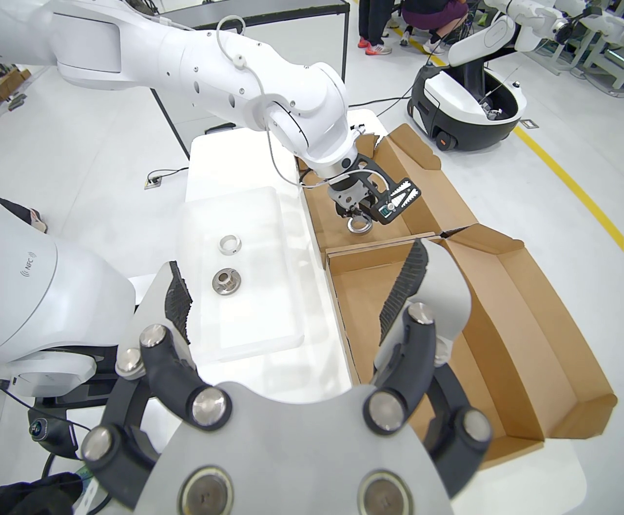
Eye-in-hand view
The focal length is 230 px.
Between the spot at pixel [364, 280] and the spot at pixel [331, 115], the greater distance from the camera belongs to the spot at pixel [364, 280].
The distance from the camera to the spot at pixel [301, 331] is 41.1 cm.
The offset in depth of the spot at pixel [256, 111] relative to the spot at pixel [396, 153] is -25.3 cm.
